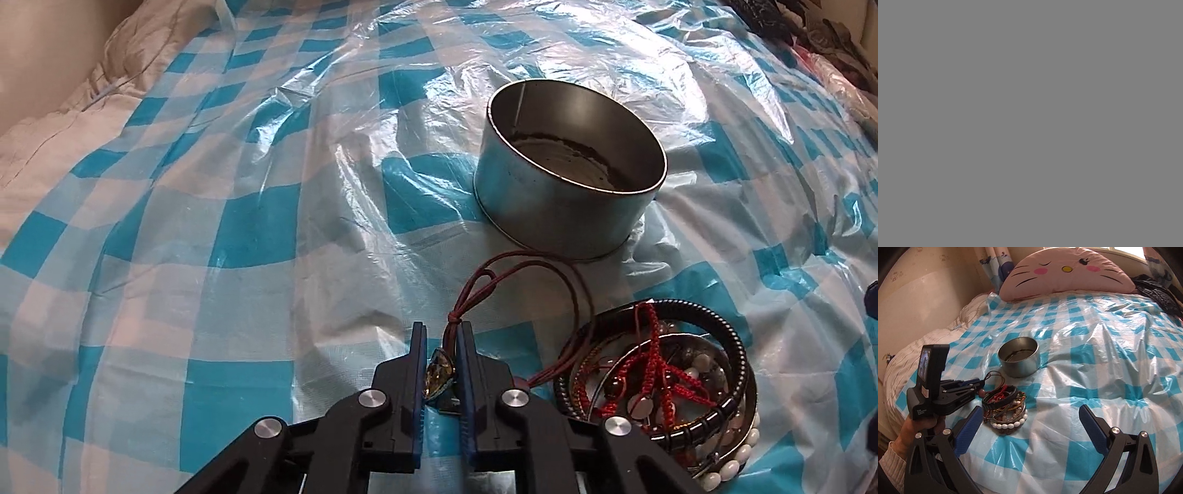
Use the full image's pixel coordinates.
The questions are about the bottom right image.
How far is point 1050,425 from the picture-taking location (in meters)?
0.153

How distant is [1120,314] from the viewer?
354 mm

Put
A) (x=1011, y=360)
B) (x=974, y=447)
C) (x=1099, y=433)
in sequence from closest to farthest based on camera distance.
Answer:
(x=1099, y=433) → (x=974, y=447) → (x=1011, y=360)

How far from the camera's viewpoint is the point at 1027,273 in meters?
0.634

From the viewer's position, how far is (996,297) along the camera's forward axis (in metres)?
0.670

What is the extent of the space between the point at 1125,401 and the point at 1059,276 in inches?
34.11

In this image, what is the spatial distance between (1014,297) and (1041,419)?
3.063ft

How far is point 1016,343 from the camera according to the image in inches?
11.98

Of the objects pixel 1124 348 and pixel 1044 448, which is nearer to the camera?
pixel 1044 448

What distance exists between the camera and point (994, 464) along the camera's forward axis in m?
0.118

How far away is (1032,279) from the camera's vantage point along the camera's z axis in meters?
0.655

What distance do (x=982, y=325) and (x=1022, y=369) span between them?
0.481 meters

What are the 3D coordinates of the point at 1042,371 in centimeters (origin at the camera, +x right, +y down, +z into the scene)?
(2.5, -0.7, 26.2)

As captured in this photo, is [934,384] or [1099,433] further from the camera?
[934,384]

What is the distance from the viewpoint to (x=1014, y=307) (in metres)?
0.734

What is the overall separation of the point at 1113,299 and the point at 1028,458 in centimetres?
80.4

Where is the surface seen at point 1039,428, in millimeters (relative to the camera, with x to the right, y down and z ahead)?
(12, 77, 154)
